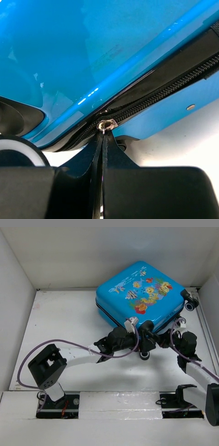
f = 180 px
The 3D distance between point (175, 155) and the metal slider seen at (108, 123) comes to 12.1 centimetres.
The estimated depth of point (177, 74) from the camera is 12.8 centimetres.
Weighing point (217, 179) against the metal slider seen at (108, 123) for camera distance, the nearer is the metal slider seen at (108, 123).
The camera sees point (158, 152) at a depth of 23.4 centimetres.
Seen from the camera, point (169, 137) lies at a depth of 23.1 centimetres.
